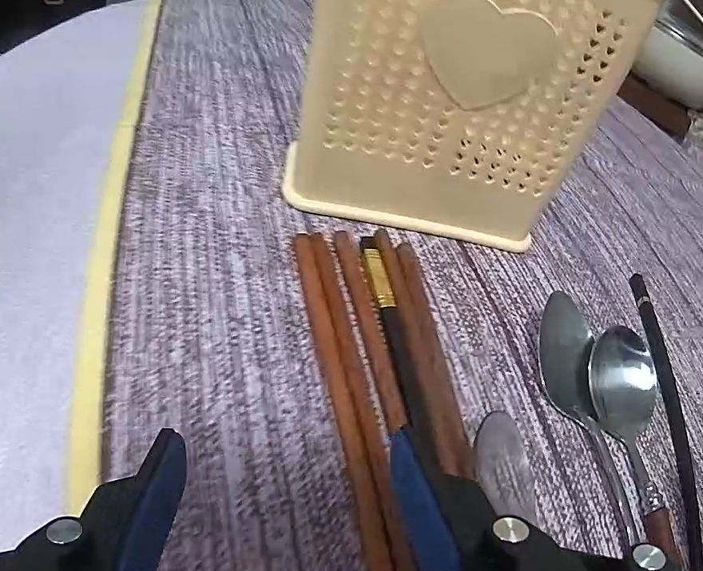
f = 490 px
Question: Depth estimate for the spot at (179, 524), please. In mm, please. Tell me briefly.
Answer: Looking through the camera, the spot at (179, 524) is about 122 millimetres away.

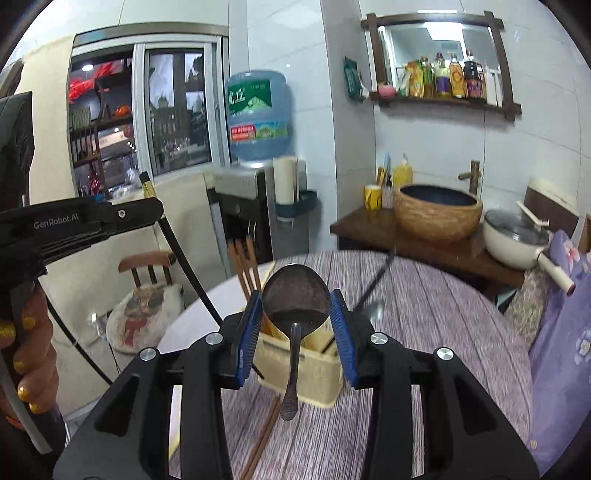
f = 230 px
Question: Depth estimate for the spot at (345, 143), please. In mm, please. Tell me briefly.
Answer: Looking through the camera, the spot at (345, 143) is about 880 millimetres away.

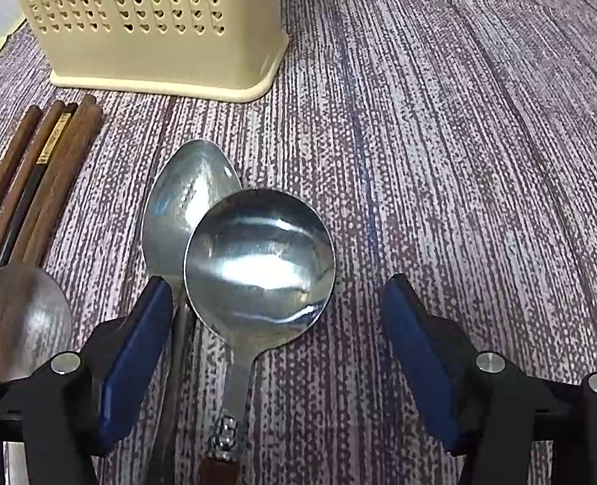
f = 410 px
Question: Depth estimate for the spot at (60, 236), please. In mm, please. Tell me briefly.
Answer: Looking through the camera, the spot at (60, 236) is about 141 millimetres away.

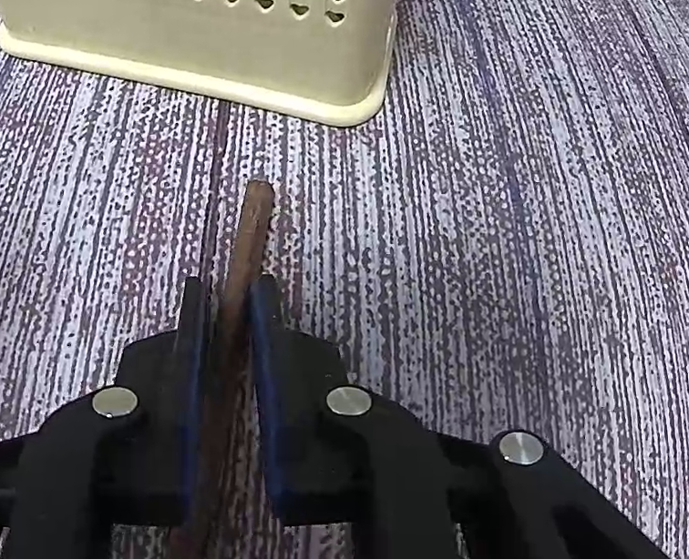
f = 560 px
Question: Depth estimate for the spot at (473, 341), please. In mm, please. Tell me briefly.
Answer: Looking through the camera, the spot at (473, 341) is about 135 millimetres away.

